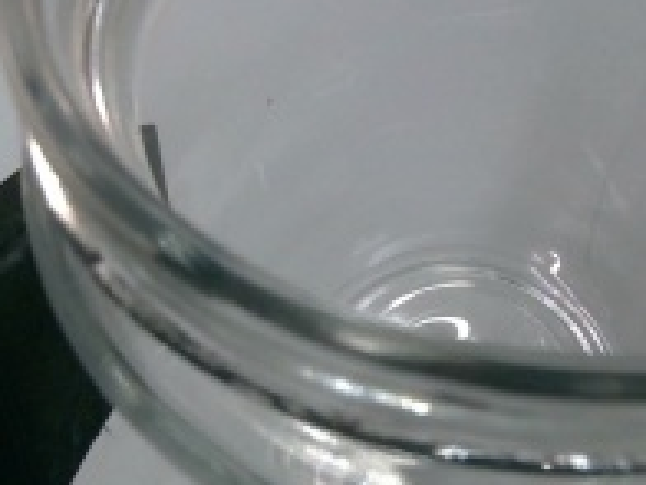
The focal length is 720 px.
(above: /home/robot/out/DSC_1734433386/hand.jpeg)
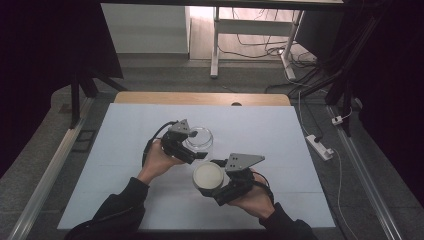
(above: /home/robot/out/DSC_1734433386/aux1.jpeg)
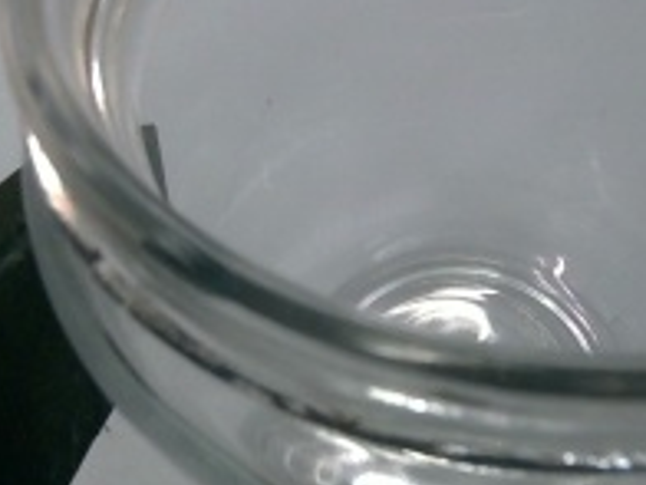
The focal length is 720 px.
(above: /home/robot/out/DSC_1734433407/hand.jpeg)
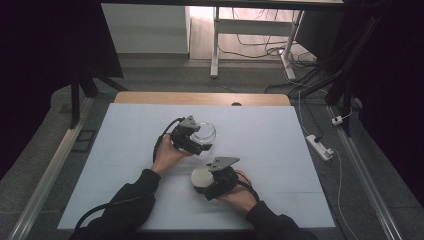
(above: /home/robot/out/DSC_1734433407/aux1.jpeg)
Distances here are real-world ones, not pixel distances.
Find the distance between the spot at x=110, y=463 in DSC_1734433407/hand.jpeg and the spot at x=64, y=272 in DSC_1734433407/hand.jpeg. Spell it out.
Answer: eight centimetres
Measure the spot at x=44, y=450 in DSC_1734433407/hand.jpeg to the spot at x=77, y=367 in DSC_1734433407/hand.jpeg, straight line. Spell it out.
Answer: one centimetre
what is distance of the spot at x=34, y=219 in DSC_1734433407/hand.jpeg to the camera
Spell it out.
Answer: eight centimetres
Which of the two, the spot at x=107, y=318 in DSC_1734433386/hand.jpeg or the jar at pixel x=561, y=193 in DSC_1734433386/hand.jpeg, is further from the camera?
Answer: the jar at pixel x=561, y=193 in DSC_1734433386/hand.jpeg
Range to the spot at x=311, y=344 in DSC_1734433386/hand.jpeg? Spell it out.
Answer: six centimetres
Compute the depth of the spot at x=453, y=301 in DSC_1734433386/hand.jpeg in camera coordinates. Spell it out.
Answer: eighteen centimetres
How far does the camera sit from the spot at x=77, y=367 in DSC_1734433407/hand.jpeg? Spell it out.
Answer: eight centimetres
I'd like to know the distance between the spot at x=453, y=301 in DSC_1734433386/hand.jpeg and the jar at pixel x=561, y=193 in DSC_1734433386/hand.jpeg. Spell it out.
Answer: four centimetres
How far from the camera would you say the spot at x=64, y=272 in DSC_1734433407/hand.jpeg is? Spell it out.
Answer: eight centimetres
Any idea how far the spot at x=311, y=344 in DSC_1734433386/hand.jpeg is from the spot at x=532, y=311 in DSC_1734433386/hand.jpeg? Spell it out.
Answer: thirteen centimetres
